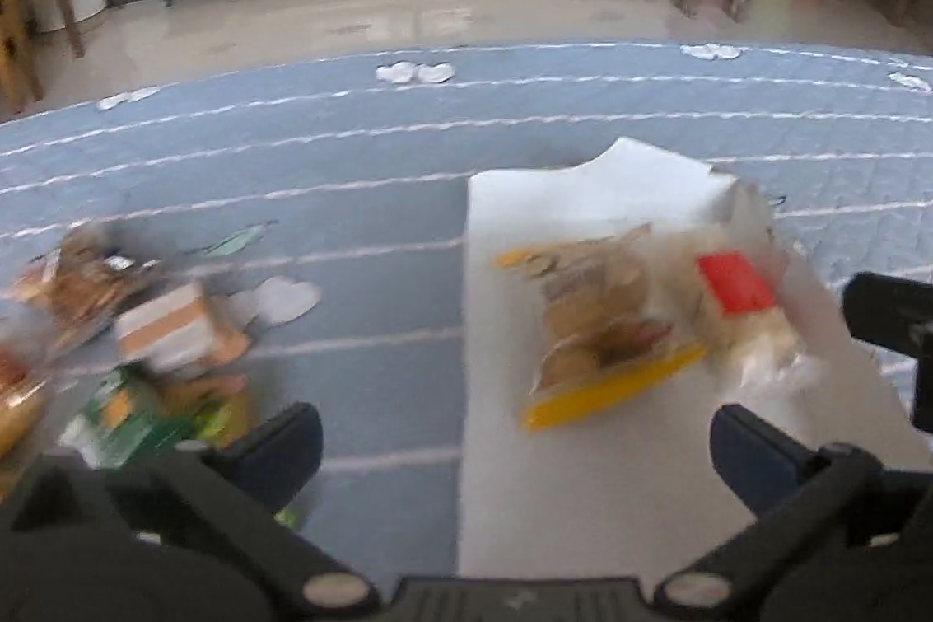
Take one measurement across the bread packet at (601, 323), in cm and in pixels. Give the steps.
Real span ≈ 7.8 cm
Opposite edges: (587, 239), (616, 403)
Span in the image = √((616 - 587)² + (403 - 239)²) = 167 px
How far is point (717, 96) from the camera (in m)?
0.52
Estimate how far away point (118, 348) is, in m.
0.28
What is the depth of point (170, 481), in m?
0.08
